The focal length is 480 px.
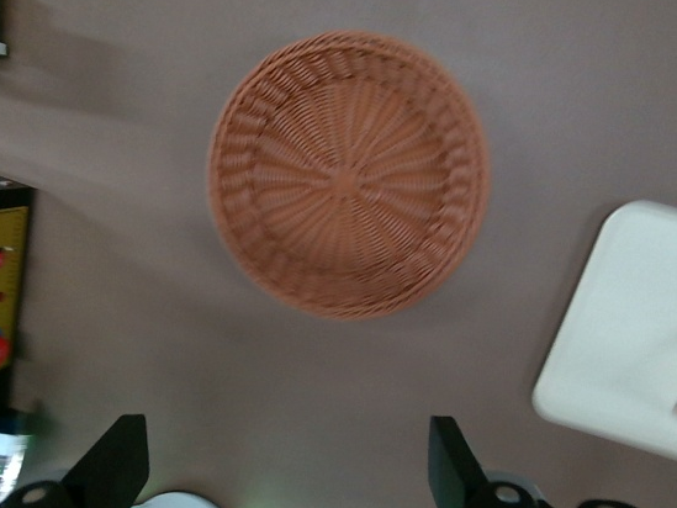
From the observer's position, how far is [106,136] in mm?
576

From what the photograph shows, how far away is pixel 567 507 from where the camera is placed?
595 mm

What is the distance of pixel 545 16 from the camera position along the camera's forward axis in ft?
1.624

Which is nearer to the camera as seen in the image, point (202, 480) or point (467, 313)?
point (467, 313)

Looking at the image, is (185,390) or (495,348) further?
(185,390)

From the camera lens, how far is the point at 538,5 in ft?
1.620

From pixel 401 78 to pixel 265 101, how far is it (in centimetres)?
14.4

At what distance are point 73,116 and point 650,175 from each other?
0.660 meters

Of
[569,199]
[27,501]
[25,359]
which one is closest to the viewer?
[27,501]

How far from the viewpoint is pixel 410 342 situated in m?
0.580

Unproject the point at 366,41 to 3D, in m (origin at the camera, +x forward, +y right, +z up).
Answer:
(0.466, 0.027, 0.204)

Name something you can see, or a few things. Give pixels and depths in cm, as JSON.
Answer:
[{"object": "basket", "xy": [348, 173], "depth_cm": 53.9}]

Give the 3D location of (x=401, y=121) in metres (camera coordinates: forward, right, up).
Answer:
(0.520, 0.067, 0.142)

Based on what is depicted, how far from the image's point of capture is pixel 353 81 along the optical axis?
20.33 inches

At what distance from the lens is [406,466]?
2.011 feet

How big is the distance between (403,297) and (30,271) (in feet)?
1.623

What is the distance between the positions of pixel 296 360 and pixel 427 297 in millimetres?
183

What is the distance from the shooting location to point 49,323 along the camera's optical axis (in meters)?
0.637
